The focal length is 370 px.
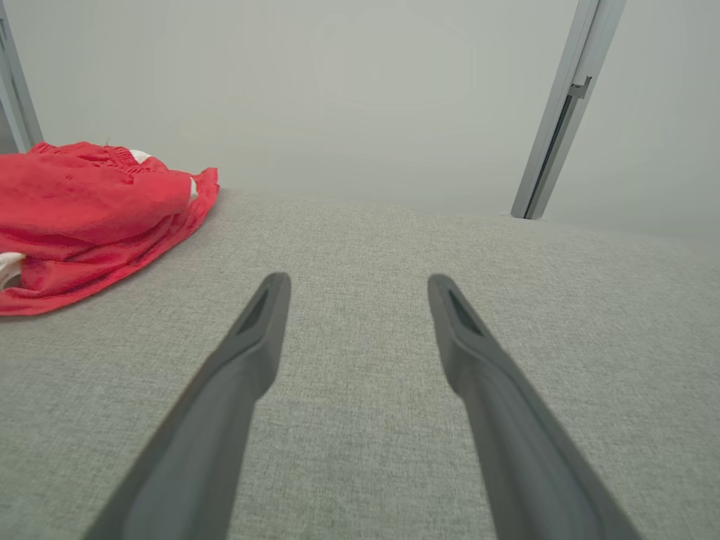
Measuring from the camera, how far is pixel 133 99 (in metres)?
0.68

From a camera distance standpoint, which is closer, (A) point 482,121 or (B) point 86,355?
(B) point 86,355

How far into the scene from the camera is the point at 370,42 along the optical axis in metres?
0.59

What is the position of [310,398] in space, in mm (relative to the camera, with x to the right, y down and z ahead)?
(-26, 68, 198)

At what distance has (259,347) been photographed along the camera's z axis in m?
0.08

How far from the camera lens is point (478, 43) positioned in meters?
0.57

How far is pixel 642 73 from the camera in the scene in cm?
57.0

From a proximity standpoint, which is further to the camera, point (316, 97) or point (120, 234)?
point (316, 97)

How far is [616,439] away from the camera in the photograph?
0.19m

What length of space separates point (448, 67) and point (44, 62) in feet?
2.43

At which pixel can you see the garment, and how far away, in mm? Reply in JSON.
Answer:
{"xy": [50, 210], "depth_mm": 248}

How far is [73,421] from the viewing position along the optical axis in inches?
7.16

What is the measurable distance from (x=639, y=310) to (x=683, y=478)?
13.9 centimetres

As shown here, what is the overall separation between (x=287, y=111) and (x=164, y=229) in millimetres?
449

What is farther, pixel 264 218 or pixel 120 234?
pixel 264 218

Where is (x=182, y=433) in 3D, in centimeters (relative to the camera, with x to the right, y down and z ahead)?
(-3.0, 2.8, 6.3)

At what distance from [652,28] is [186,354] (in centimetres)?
77.7

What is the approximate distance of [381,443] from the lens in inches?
7.13
